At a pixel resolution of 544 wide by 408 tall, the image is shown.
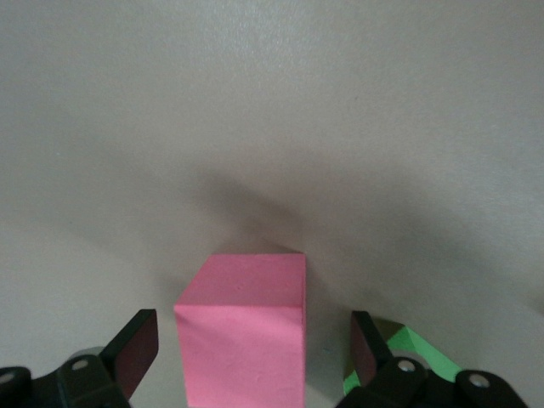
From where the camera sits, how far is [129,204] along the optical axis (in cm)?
20.1

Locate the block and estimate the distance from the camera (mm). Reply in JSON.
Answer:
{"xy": [247, 332], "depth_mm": 144}

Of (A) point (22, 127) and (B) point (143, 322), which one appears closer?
(B) point (143, 322)

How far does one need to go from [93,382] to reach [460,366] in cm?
21.8

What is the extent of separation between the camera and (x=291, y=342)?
143mm

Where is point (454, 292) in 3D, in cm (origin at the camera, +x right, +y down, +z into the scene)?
(11.0, 5.2, 20.0)

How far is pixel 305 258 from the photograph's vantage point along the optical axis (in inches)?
7.94

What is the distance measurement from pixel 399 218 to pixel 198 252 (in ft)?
0.403

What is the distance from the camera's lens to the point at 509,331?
8.04 inches

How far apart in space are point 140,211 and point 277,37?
0.127 metres

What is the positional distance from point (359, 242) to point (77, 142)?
0.177m

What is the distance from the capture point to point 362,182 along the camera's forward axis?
0.186 meters

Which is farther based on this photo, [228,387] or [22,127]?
[22,127]

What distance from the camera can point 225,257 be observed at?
7.86 inches

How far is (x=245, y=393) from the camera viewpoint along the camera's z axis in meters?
0.153

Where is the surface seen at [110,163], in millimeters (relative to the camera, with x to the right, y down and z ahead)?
(-98, -26, 195)

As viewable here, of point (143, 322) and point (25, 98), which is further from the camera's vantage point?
point (25, 98)

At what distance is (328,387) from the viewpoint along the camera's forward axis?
227 millimetres
